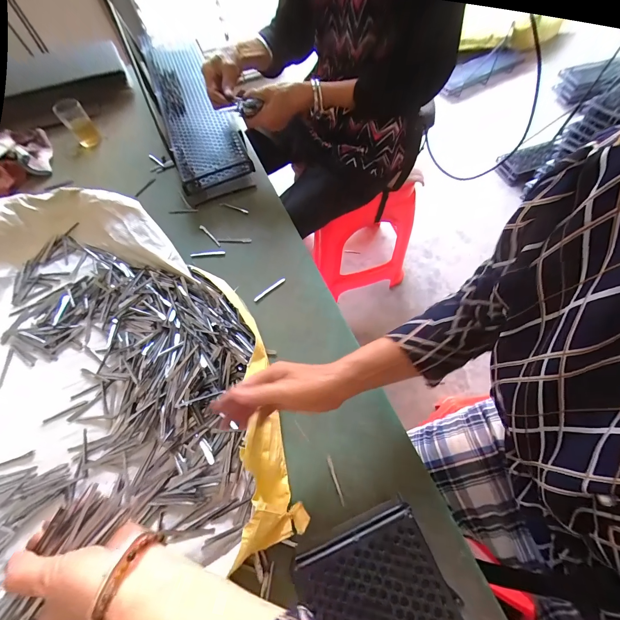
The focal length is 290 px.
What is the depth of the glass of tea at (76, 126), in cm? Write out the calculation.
Edge pixels: (61, 99), (93, 147)
Physical size ≈ 13.9 cm
Apparent size = sqrt((93 - 61)^2 + (147 - 99)^2) = 58 px
Distance from the camera = focal length * physical size / apparent size = 290 * 13.9 / 58 = 69.5 cm
